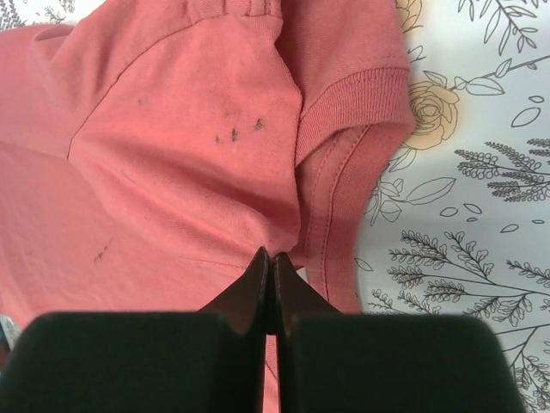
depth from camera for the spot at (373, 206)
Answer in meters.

Approximately 0.154 m.

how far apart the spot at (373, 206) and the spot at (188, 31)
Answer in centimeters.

Roughly 13.4 cm.

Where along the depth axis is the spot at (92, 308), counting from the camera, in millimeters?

347 mm from the camera.

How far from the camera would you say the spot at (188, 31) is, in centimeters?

Somewhere near 18.0 cm.

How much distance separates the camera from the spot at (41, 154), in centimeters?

Roughly 32.5 cm from the viewpoint.

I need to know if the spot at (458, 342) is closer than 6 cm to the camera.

Yes.

